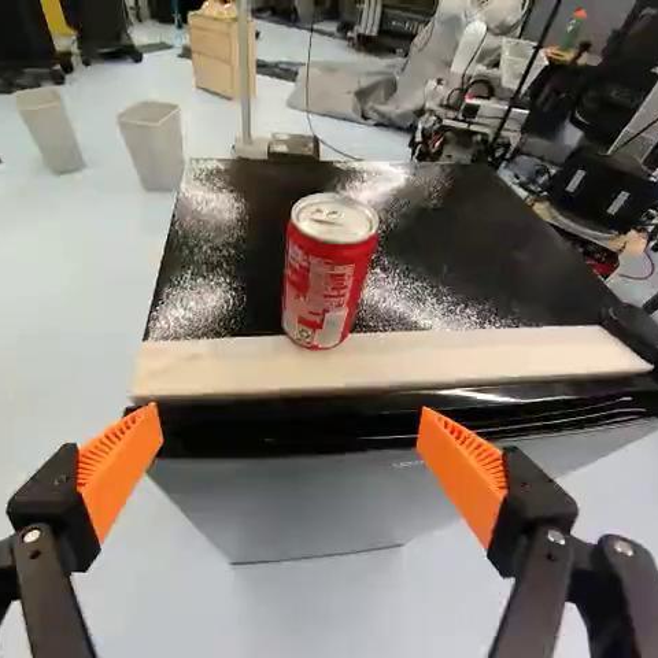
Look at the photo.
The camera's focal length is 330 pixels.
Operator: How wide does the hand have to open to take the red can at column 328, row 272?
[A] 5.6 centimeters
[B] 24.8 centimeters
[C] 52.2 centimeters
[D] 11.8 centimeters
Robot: [A]
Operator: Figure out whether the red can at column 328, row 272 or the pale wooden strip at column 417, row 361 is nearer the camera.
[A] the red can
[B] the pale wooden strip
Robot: [A]
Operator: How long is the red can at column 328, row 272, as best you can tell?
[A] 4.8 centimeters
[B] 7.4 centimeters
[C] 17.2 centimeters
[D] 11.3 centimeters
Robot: [D]
